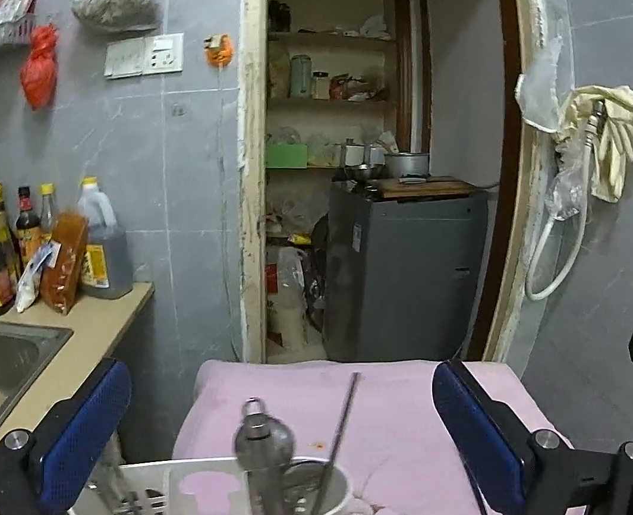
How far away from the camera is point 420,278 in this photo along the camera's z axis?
1.268 m

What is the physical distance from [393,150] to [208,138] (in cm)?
139.1

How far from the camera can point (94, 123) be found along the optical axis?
640mm

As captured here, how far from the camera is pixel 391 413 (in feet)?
1.420

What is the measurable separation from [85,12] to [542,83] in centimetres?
100.1

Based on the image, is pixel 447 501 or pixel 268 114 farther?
pixel 268 114

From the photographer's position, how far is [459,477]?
33.1 cm

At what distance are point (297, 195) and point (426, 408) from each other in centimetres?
176.1

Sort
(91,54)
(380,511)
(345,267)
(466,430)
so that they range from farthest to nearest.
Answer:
1. (345,267)
2. (91,54)
3. (380,511)
4. (466,430)

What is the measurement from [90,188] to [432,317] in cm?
120.5

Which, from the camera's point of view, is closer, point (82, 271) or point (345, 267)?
point (82, 271)

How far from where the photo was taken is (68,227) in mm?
609

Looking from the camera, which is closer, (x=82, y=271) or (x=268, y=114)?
(x=82, y=271)

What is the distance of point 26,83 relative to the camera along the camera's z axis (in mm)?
510

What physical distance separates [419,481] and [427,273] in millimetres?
996

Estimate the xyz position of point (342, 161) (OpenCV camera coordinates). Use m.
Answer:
(0.147, -0.521, 1.946)

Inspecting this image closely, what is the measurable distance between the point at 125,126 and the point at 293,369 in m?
0.587

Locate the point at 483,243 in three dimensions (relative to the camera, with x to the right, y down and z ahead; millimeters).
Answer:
(636, -52, 1288)

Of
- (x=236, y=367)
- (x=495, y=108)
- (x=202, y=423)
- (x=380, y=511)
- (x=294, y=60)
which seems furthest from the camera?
(x=294, y=60)

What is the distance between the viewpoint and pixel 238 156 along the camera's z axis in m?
0.720

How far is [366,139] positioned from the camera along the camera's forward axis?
206.7cm

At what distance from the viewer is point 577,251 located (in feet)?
2.473

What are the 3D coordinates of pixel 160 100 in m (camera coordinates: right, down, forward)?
(-0.314, -0.324, 0.650)
